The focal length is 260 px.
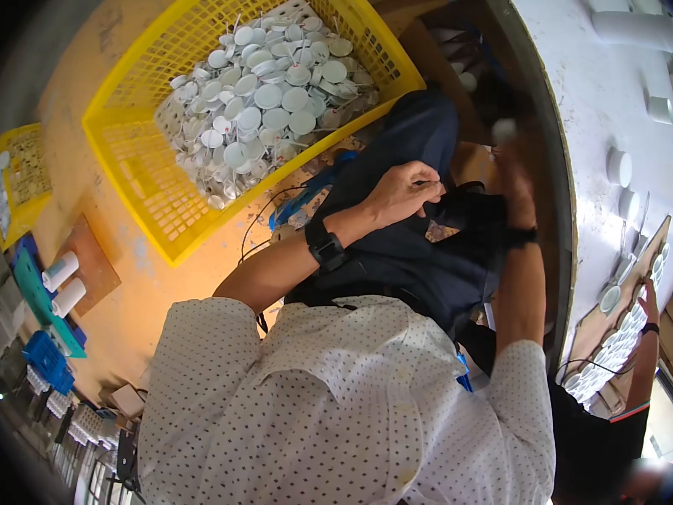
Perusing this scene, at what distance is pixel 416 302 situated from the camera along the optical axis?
15.18 inches

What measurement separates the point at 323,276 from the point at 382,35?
20.87 inches

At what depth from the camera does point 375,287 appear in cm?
36.5

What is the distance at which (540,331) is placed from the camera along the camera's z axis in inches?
10.62

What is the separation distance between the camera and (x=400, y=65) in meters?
0.460

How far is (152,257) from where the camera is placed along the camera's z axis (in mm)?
1079

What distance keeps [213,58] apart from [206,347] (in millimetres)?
909

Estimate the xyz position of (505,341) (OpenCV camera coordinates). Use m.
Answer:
(0.239, 0.130, 0.297)

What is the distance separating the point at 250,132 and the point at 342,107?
27.7cm

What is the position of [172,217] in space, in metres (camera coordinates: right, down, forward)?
(-0.518, -0.108, 0.686)

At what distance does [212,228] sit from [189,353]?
18.41 inches

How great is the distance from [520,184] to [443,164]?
0.144 meters

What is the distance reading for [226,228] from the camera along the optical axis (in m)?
1.023

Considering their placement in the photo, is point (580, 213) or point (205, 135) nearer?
point (580, 213)

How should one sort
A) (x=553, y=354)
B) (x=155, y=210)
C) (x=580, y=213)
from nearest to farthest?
(x=580, y=213), (x=553, y=354), (x=155, y=210)

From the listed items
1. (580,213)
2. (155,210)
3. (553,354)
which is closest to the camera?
(580,213)

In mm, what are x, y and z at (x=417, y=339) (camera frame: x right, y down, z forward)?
(90, 99, 271)

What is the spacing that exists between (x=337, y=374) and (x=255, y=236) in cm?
91.3

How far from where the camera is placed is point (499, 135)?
37.6cm

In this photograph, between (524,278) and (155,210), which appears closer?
(524,278)

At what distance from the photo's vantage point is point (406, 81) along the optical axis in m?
0.496

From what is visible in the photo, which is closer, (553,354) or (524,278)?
(524,278)

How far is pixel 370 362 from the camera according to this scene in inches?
8.99
